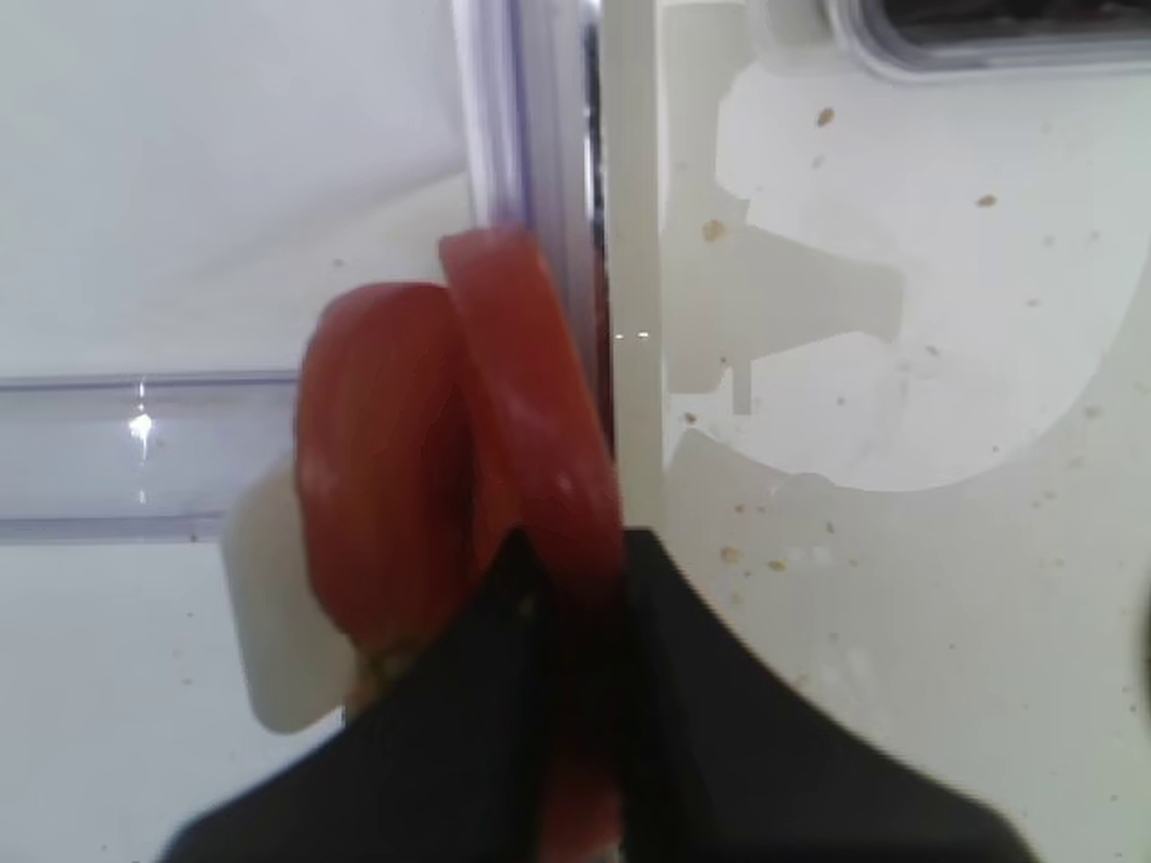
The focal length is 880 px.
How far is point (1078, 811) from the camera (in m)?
0.188
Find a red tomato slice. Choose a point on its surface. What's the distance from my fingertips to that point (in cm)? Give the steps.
Where the fingertips would meet: at (585, 593), depth ≈ 12.1 cm
Red tomato slice: at (542, 412), depth ≈ 10.2 cm
Ahead = object depth − fingertip depth = 10.2 − 12.1 = -1.9 cm
Right of the fingertips ≈ -0.5 cm
Down from the fingertips ≈ -2.5 cm
Straight-line distance = √(ahead² + right² + down²) = √((-1.9)² + (-0.5)² + (-2.5)²) = 3.2 cm
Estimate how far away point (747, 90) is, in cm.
14.4
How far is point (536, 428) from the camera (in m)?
0.102
